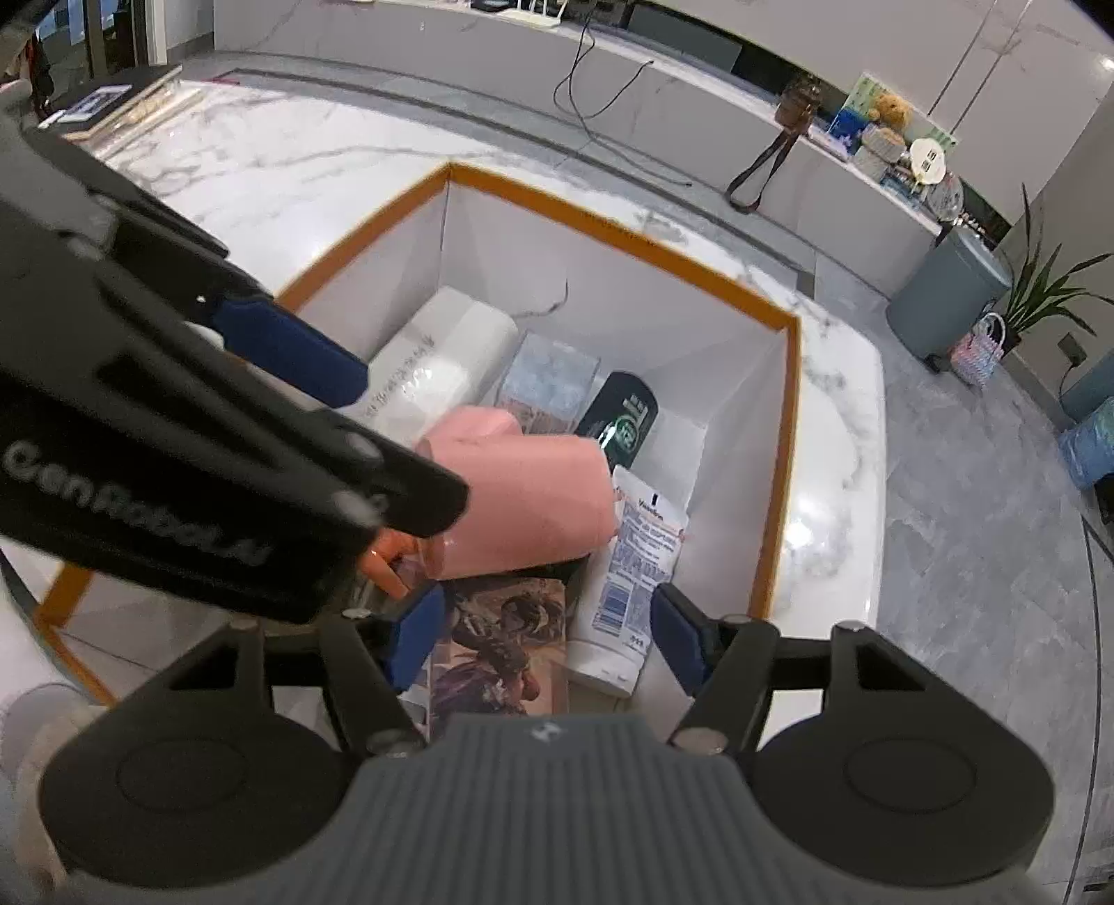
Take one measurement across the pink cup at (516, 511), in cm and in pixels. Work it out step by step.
True size ≈ 5.0 cm
Edges: (514, 435), (519, 568)
Size in the image = √((519 − 514)² + (568 − 435)²) = 133 px
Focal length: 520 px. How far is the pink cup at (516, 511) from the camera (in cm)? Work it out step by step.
Distance from the camera = focal length × true size ÷ size in the image = 520 × 5.0 ÷ 133 = 19.5 cm
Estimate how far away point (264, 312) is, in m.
0.12
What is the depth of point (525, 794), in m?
0.04
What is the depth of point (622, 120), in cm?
134.4
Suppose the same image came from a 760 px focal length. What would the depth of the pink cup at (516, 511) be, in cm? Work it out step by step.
Distance from the camera = focal length × true size ÷ size in the image = 760 × 5.0 ÷ 133 = 28.6 cm
